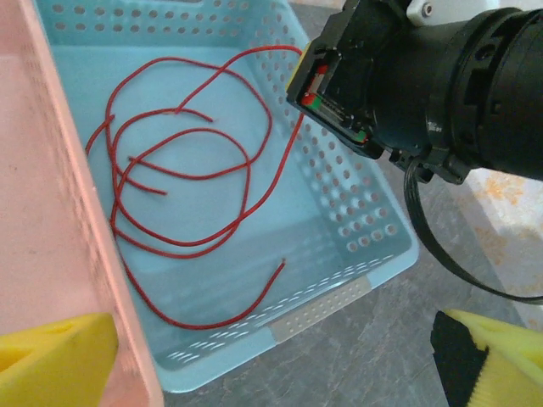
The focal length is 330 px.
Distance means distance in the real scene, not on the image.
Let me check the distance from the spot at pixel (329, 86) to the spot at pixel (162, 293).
18.1 cm
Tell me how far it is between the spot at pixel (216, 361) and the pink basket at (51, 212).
15.7 cm
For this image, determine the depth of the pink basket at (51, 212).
22.7 cm
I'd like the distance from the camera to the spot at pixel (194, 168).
29.1 cm
